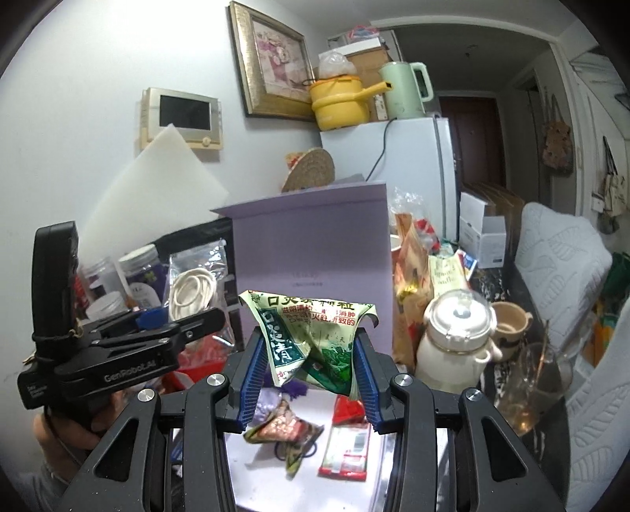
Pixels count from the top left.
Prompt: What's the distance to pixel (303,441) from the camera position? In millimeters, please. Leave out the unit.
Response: 232

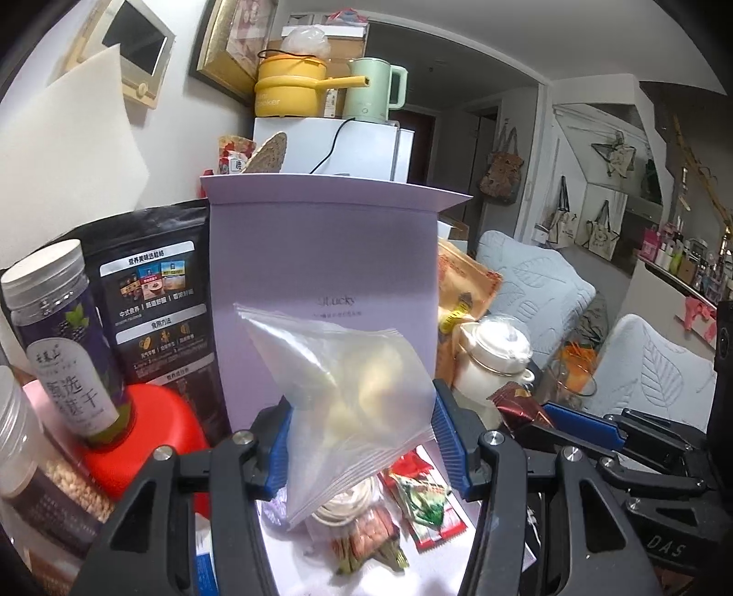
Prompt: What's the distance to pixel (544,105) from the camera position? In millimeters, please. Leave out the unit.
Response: 1224

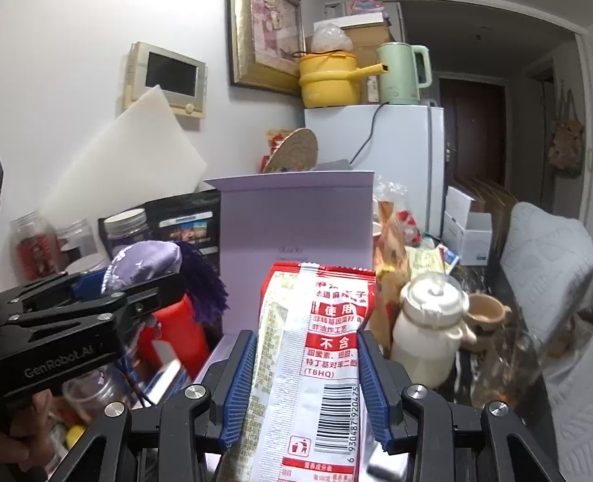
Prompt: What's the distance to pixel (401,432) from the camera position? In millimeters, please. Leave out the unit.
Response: 59

